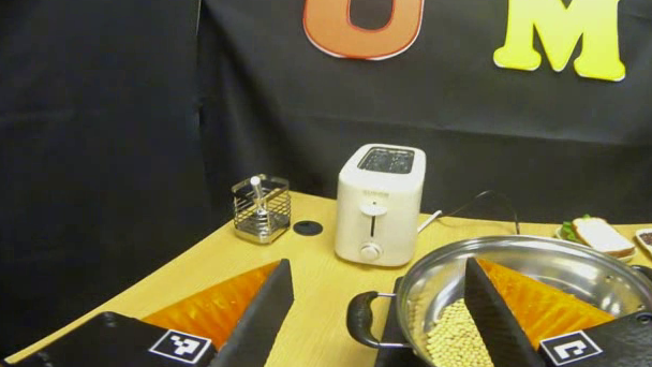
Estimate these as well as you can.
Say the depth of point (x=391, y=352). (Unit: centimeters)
Approx. 29.8 cm
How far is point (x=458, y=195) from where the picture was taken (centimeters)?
Approx. 74.4 cm
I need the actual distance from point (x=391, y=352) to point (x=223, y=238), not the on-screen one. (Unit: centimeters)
Approx. 35.2 cm
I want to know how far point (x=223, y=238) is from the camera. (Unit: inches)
Approx. 21.8 in
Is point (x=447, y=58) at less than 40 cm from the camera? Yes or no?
No
